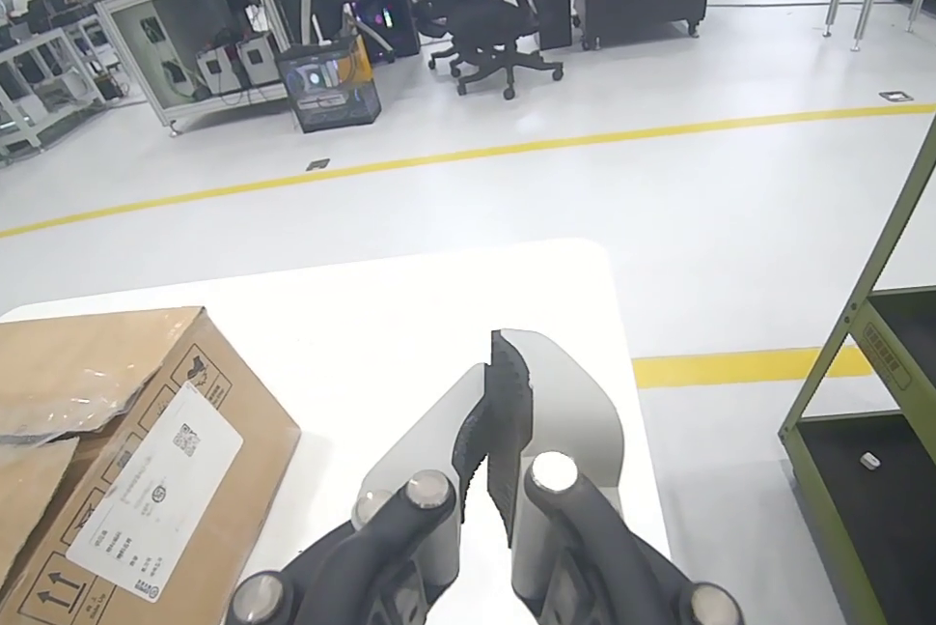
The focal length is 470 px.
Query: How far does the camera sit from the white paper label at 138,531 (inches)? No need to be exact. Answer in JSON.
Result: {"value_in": 11}
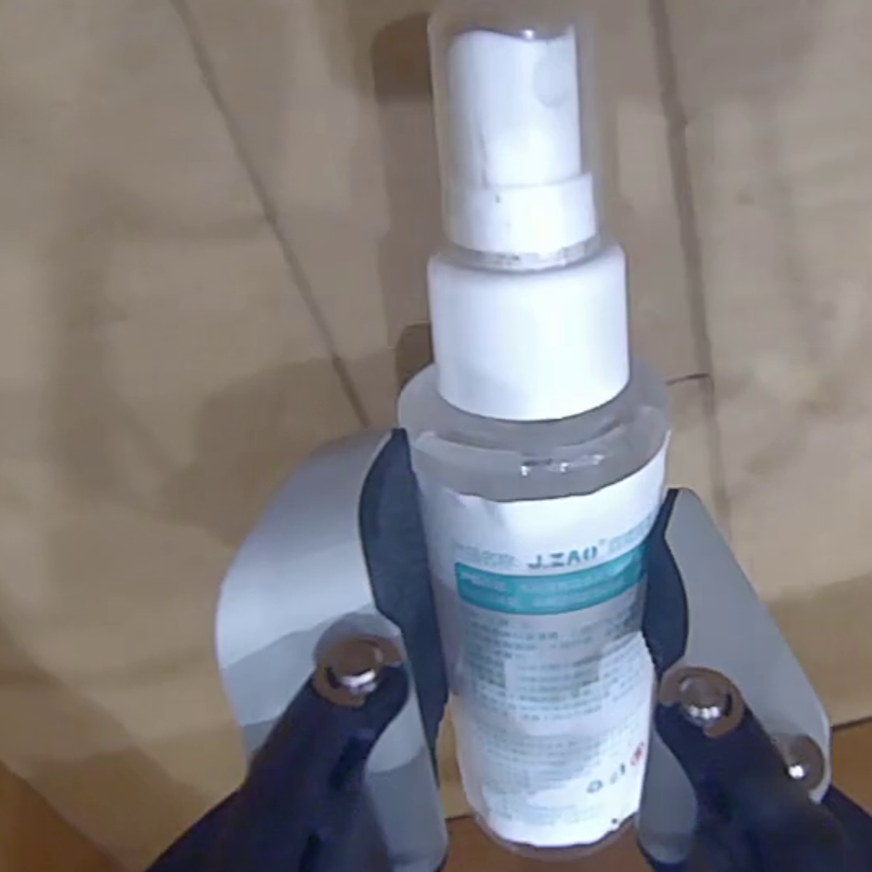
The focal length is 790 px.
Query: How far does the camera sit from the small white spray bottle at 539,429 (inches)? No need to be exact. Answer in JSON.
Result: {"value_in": 4}
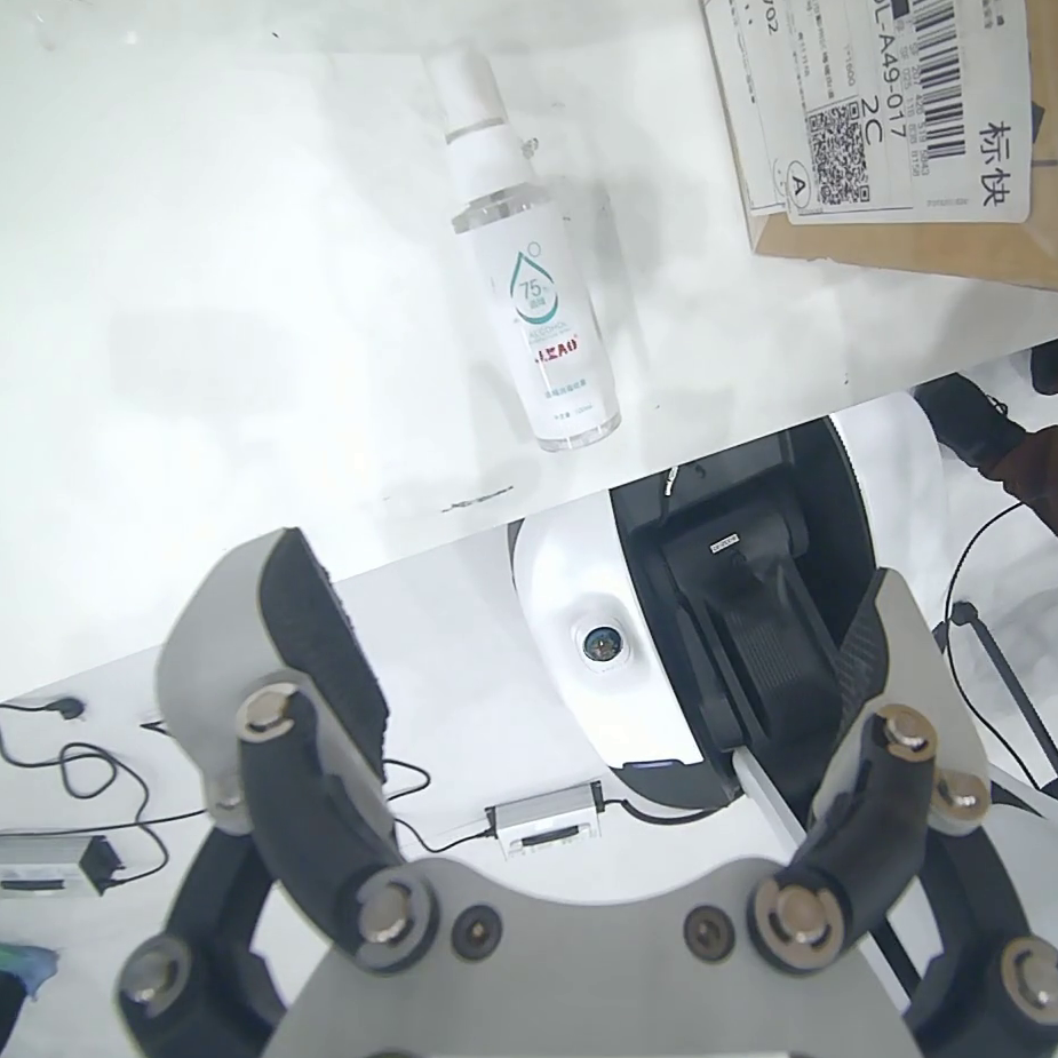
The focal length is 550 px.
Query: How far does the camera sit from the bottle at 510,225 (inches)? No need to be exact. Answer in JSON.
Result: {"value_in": 7}
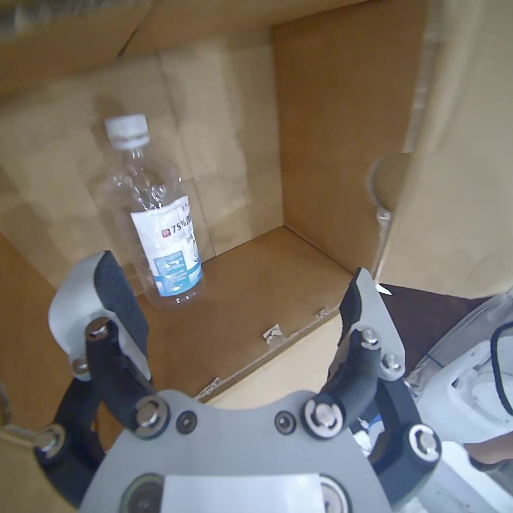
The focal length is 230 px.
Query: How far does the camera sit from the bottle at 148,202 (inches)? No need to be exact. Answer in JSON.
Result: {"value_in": 7}
